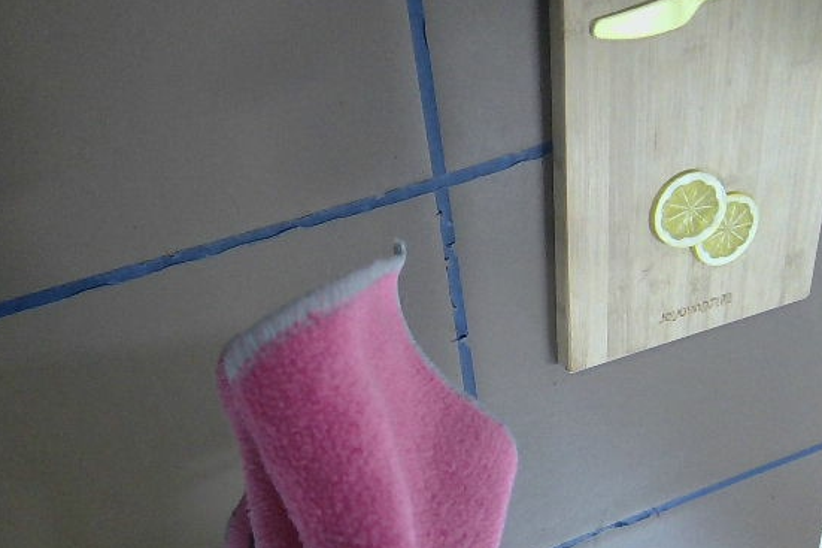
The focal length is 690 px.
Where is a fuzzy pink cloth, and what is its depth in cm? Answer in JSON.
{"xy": [381, 472], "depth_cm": 15.3}
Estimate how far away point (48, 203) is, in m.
0.412
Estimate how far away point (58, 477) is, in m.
0.488
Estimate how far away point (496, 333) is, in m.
0.545
